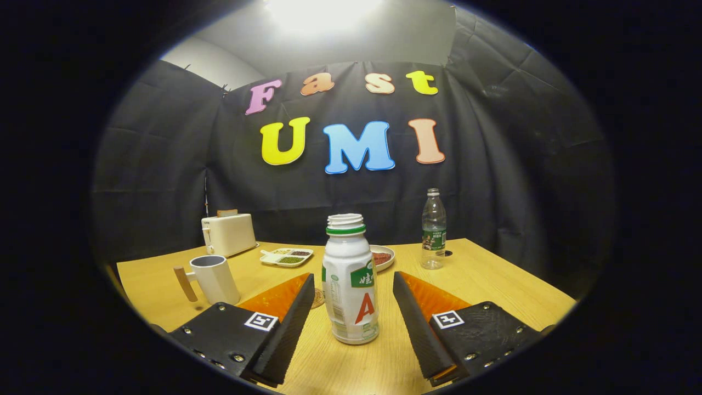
Is the white toaster at (x=228, y=233) nearer to the camera than the white cup at (x=213, y=278), or the other way round?
Answer: The white cup
Pick the farther one: the white juice bottle at (x=350, y=282) or the plate at (x=381, y=257).
Answer: The plate
camera to pixel (x=300, y=253) distance pls
[millimeters] A rough figure will do.
Answer: About 581 millimeters
Camera-to-pixel (x=339, y=310) range? [millimeters] A rough figure will do.
Answer: About 156 millimeters
Is distance camera to pixel (x=297, y=239) smaller than 2000 millimeters? True or false?
Answer: True
Okay, how far behind pixel (x=345, y=332) does pixel (x=304, y=169) sit? [millimeters] A rough figure will do.
Answer: About 769 millimeters
